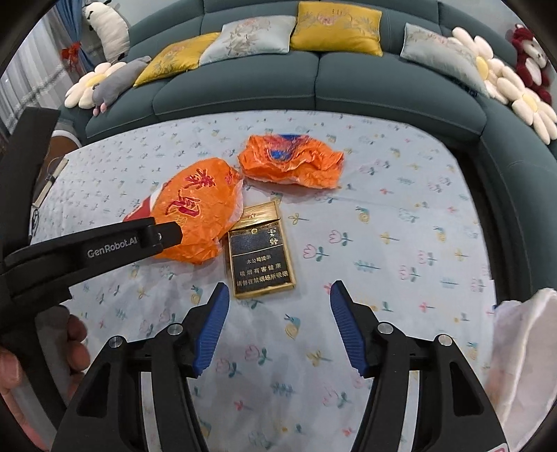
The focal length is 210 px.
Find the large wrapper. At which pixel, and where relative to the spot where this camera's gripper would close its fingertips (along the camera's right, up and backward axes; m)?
(198, 212), offset (-0.076, 0.056, -0.060)

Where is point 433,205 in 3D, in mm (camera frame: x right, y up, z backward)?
(184, 35, -211)

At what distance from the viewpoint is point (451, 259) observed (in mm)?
177

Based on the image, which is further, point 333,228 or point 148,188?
point 148,188

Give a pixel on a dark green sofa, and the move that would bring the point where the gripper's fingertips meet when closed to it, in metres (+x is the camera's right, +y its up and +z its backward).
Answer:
(313, 80), offset (0.111, 0.549, -0.451)

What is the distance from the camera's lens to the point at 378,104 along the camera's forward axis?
562 mm

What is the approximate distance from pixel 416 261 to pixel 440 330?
7.5 centimetres

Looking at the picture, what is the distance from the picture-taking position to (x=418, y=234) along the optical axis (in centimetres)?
19.6

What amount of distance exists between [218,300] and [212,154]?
0.837 feet

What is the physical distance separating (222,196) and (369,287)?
0.540 feet

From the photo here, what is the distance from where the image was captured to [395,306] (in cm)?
16.6

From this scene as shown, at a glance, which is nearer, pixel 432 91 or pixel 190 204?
pixel 190 204

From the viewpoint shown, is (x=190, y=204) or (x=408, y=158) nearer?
(x=190, y=204)

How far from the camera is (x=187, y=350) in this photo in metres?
0.07

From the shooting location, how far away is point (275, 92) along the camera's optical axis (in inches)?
24.29

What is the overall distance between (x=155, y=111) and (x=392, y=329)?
1053 mm

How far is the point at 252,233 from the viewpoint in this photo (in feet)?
0.68

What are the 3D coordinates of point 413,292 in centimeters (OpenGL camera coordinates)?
(12.5, -5.5, -16.9)

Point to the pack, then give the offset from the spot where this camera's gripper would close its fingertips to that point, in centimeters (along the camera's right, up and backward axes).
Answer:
(261, 257), offset (-1.8, 1.5, -6.4)

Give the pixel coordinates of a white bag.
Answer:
(522, 351)

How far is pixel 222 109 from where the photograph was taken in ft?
2.24
